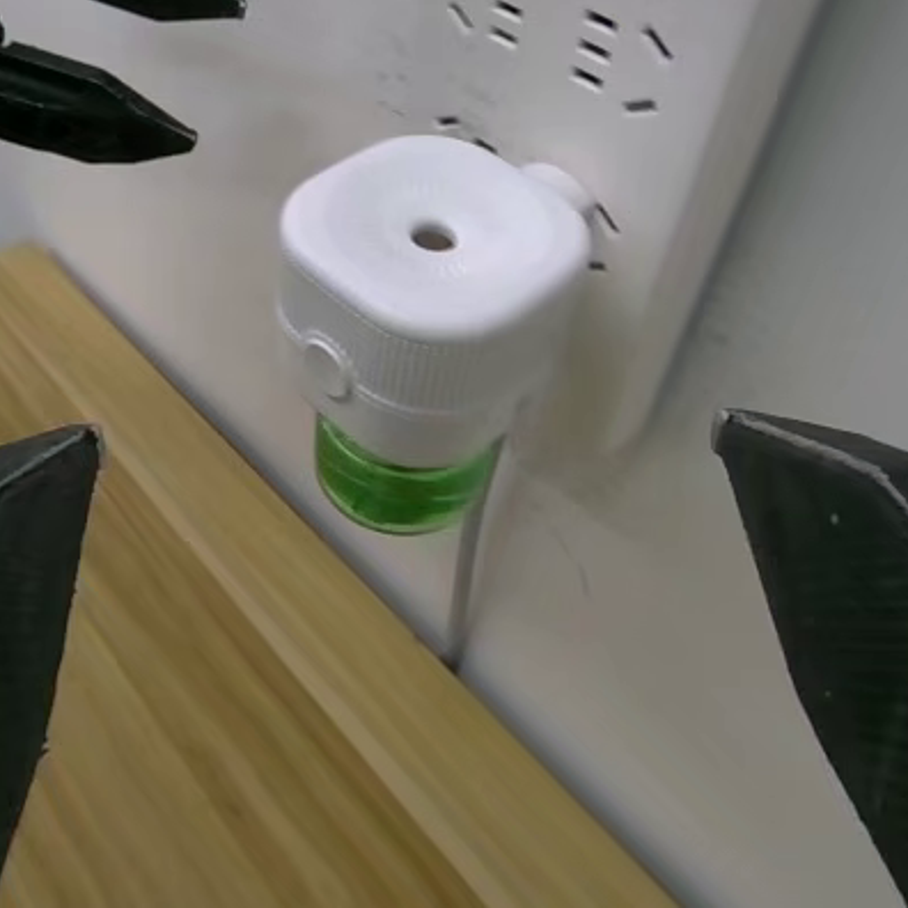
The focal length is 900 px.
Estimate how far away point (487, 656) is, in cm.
39.7
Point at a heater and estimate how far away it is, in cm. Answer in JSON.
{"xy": [429, 280], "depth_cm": 16.5}
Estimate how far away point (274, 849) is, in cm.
34.4
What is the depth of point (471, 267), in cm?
16.7
